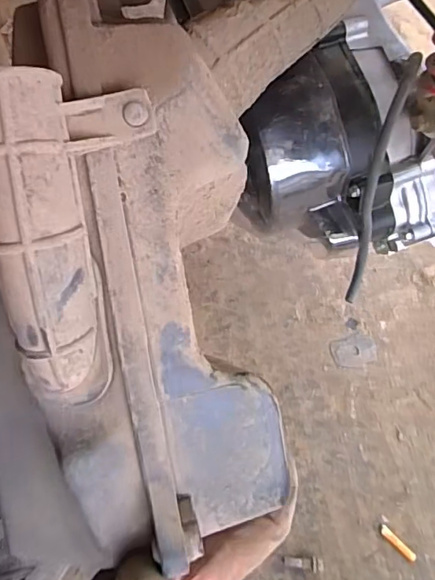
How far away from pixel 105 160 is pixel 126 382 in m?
0.093

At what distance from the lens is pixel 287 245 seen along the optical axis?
65.6 centimetres

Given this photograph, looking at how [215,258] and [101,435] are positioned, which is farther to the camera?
[215,258]

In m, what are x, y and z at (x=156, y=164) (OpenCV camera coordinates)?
(-0.027, -0.057, 0.214)

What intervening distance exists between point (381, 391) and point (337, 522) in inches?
5.70

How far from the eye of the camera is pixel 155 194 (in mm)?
215

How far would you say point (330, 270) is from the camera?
0.650 m

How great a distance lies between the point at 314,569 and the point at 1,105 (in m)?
0.541

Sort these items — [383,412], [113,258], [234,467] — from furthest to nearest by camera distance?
[383,412] > [234,467] > [113,258]

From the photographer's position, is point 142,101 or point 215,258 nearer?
point 142,101

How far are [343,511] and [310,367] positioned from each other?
0.484 ft

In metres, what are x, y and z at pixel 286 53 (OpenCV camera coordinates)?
(0.040, -0.137, 0.267)

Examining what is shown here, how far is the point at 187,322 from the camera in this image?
0.745 ft

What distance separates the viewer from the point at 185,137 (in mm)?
217

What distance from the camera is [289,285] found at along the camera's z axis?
645 millimetres

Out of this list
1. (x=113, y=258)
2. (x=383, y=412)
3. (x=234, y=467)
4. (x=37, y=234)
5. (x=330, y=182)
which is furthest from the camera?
(x=383, y=412)

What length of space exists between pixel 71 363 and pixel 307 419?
0.439 metres

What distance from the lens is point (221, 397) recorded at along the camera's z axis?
236 mm

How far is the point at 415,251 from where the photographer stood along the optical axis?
2.158ft

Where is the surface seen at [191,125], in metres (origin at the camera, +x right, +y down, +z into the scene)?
(-0.012, -0.076, 0.217)

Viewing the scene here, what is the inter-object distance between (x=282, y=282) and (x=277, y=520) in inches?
14.65

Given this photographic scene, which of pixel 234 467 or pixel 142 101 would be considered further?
pixel 234 467

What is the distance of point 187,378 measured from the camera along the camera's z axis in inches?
9.07
